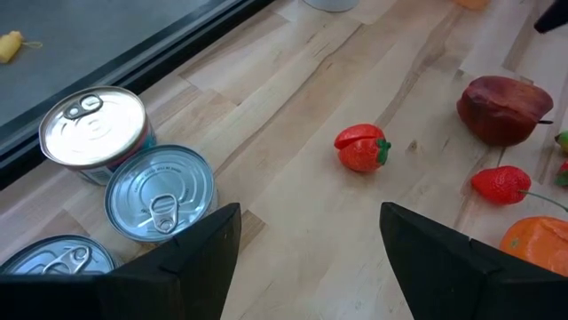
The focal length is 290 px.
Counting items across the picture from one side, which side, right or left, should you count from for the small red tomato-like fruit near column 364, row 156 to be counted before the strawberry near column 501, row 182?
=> left
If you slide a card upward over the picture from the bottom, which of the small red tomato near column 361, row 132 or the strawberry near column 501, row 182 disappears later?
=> the small red tomato
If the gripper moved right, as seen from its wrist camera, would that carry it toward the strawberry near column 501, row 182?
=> yes
